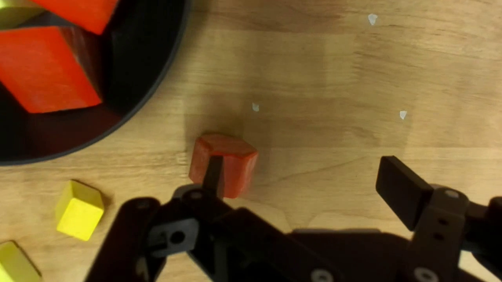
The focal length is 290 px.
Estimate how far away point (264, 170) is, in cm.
20.9
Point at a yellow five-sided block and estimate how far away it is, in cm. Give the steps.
Pixel: (79, 208)
Edge pixels: (68, 234), (89, 187)
Size in the image = sqrt((89 - 68)^2 + (234 - 187)^2) = 51 px
Physical size ≈ 3.2 cm
Depth = focal length * physical size / size in the image = 290 * 3.2 / 51 = 18.2 cm
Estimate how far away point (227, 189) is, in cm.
17.2
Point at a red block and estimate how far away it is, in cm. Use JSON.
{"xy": [49, 54], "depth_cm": 13.3}
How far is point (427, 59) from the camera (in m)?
0.193
